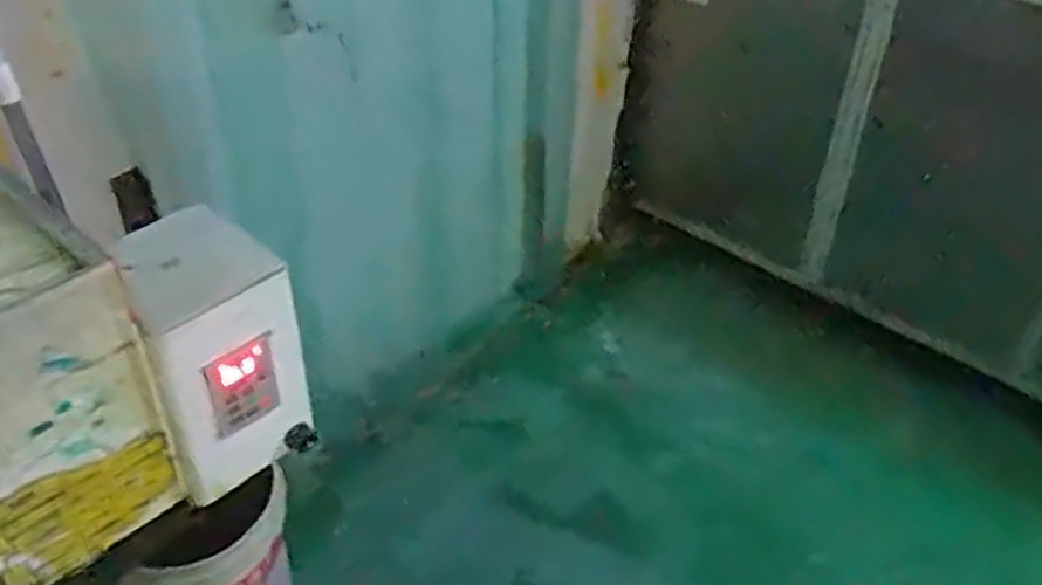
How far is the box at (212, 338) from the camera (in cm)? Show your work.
Edges: (179, 210), (261, 470)
True size ~ 24.3 cm
Size in pixels = sqrt((261 - 179)**2 + (470 - 210)**2) = 273 px
Focal length ~ 920 px
Distance = focal length * true size / size in pixels = 920 * 24.3 / 273 = 81.9 cm
